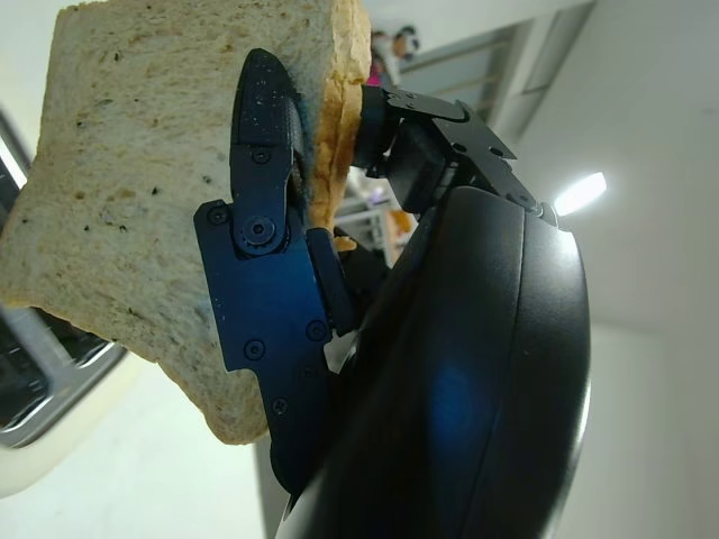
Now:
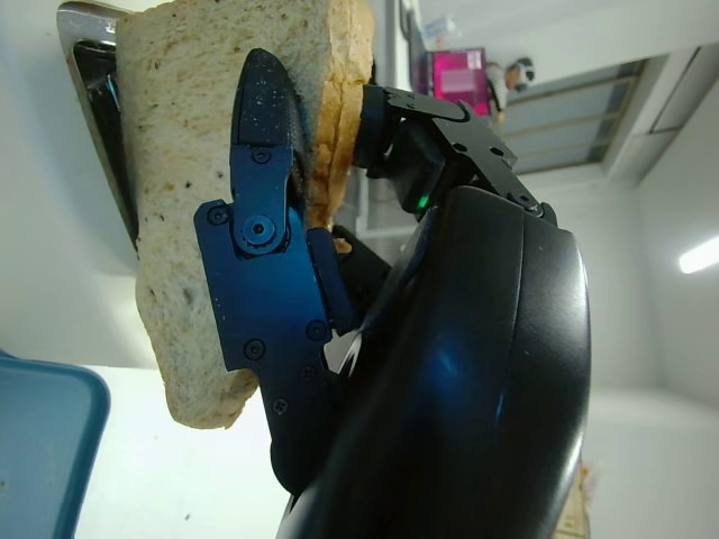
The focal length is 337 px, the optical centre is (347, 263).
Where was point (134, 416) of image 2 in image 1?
[22, 504]
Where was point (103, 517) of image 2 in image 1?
out of view
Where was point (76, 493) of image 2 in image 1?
out of view
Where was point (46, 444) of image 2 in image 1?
out of view
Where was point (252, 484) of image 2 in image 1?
[182, 524]
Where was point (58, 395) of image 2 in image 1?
out of view
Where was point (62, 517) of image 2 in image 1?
out of view
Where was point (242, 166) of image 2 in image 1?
on the gripper
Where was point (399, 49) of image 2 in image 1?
hidden
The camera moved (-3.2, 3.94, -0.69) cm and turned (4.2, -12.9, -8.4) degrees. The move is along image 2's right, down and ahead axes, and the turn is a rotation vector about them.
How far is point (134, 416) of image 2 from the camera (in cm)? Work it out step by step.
Match in image 1: (22, 504)
Lens distortion: too large to triangulate
Estimated depth ≈ 30.2 cm
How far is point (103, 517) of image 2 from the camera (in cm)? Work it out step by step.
Match in image 1: out of view, so can't triangulate
Estimated depth ≈ 27.4 cm
